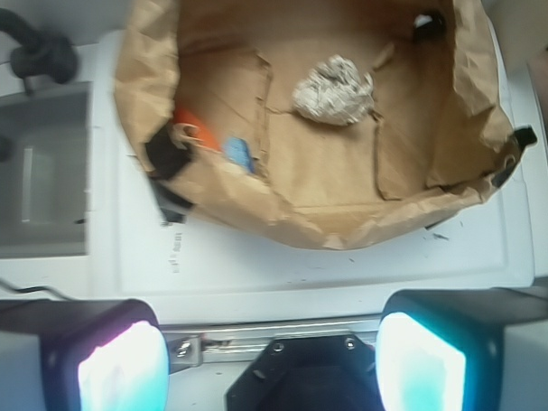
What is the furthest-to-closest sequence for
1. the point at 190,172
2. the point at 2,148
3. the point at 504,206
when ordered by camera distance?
1. the point at 504,206
2. the point at 2,148
3. the point at 190,172

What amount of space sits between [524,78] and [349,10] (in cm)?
19.4

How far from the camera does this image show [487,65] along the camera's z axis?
6.80 inches

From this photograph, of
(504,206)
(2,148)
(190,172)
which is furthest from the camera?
(504,206)

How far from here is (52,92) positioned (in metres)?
0.299

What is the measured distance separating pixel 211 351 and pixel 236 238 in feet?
0.337

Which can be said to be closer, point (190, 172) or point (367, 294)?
point (190, 172)

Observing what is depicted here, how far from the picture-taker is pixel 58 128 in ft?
0.984

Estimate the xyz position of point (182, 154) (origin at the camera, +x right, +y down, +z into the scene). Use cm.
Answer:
(-4.7, -2.7, 15.2)

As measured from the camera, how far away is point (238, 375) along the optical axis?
0.874 feet

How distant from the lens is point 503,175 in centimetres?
14.4

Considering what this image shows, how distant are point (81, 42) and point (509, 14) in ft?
1.424

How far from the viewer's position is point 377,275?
10.30 inches

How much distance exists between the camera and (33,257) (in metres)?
0.280

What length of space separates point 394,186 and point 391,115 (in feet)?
0.222

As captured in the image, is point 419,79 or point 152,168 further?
point 419,79

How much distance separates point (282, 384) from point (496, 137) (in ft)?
0.736

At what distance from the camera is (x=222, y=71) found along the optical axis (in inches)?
11.01

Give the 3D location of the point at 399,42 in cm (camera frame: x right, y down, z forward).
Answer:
(11.8, -15.3, 27.8)

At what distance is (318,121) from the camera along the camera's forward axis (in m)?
0.267

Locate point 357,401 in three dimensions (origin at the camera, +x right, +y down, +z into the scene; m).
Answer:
(0.058, 0.135, 0.197)
